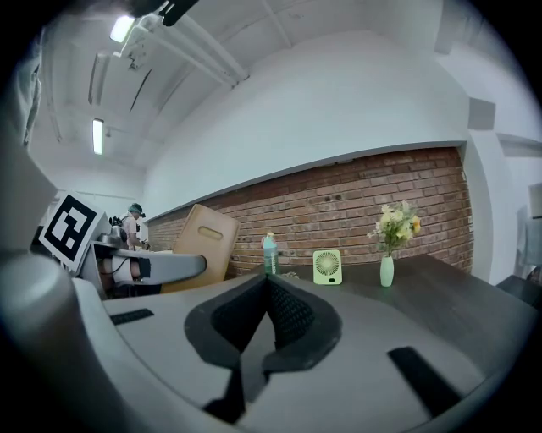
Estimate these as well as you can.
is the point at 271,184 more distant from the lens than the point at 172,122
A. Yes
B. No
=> B
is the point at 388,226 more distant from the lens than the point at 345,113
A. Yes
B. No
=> B
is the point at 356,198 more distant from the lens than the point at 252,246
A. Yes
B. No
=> B
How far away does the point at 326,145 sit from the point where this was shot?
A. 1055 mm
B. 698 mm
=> B
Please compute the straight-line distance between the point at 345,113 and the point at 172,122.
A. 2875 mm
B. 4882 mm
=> A
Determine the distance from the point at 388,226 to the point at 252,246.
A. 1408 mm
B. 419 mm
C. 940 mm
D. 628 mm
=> C
